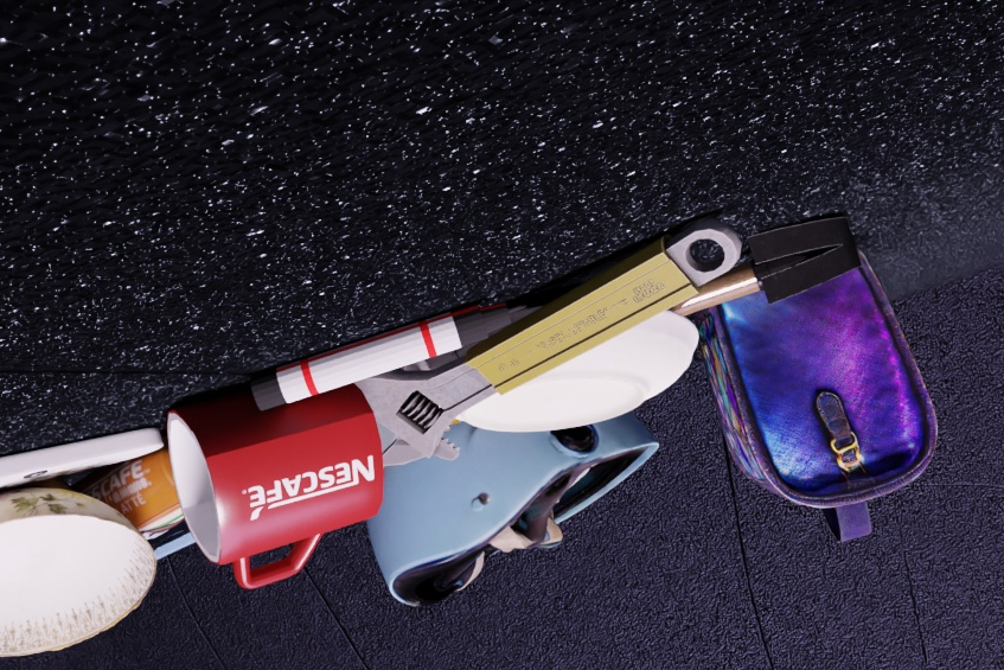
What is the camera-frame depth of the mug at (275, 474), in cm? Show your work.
Edges: (175, 485), (383, 485)
Real span across the view ≈ 11.7 cm
Apparent span = 383 − 175 = 208 px
Focal length ≈ 1090 px
Distance = focal length × real span / apparent span = 1090 × 11.7 / 208 = 61.3 cm
